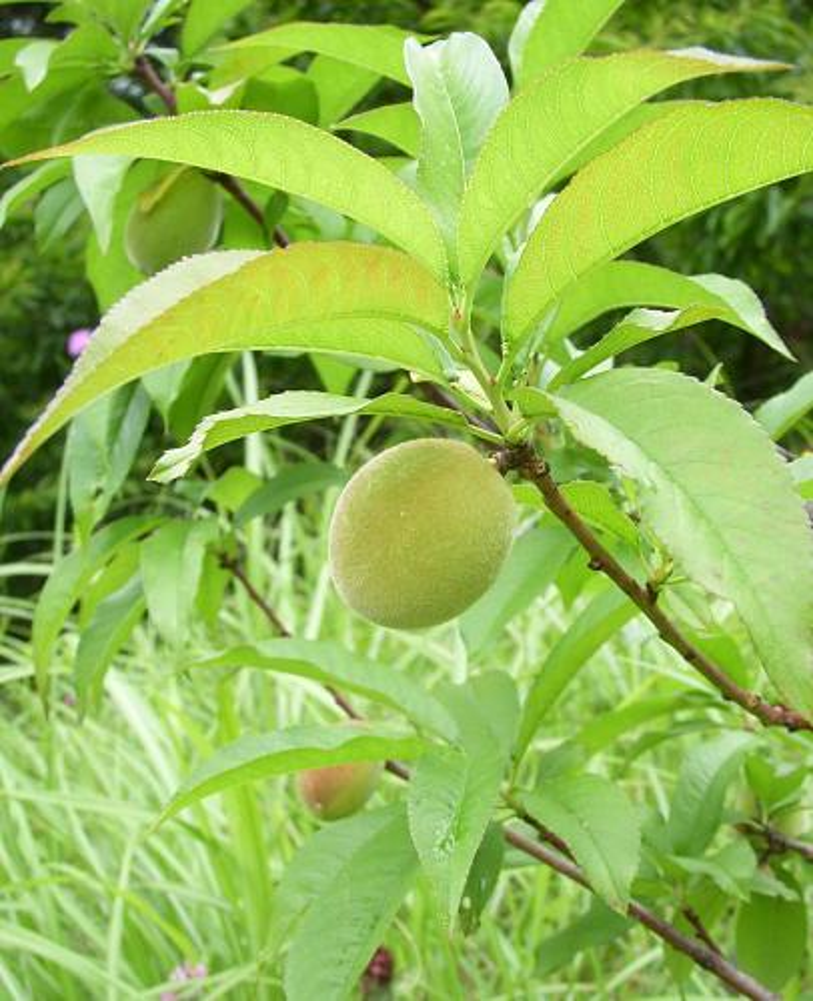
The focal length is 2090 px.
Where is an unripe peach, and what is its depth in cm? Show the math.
Location: (421, 533)
Opposite edges: (357, 611), (481, 457)
Size in pixels = sqrt((481 - 357)^2 + (611 - 457)^2) = 198 px
Actual size: about 4.3 cm
Depth = focal length * actual size / size in pixels = 2090 * 4.3 / 198 = 45.4 cm
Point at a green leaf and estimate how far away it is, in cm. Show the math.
Location: (277, 167)
Opposite edges: (21, 159), (429, 215)
Size in pixels = sqrt((429 - 21)^2 + (215 - 159)^2) = 412 px
Actual size: about 8.3 cm
Depth = focal length * actual size / size in pixels = 2090 * 8.3 / 412 = 42.1 cm
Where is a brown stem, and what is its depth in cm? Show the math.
Location: (285, 633)
Opposite edges: (221, 553), (405, 777)
Size in pixels = sqrt((405 - 221)^2 + (777 - 553)^2) = 290 px
Actual size: about 10.5 cm
Depth = focal length * actual size / size in pixels = 2090 * 10.5 / 290 = 75.7 cm
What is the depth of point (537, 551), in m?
0.64
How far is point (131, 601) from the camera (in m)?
0.73
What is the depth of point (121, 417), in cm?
70.2
